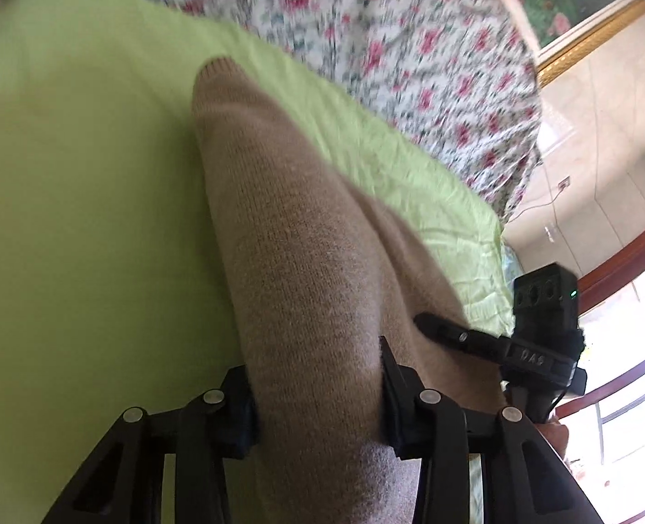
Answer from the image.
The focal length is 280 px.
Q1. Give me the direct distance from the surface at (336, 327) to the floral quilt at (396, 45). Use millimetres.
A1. They're about 426 mm apart.

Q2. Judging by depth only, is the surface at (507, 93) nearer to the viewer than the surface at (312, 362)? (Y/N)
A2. N

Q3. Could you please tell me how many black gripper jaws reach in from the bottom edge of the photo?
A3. Two black gripper jaws reach in from the bottom edge.

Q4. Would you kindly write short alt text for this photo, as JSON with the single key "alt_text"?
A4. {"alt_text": "A gripper's view of brown knitted fabric lying on a light green sheet, with a floral cloth beyond it"}

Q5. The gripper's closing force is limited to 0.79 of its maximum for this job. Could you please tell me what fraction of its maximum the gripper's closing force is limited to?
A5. The closing force is limited to 0.79 of its maximum.

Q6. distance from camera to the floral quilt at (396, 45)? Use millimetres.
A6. About 317 mm from the camera.

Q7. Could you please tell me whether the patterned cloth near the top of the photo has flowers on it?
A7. Yes, it does.

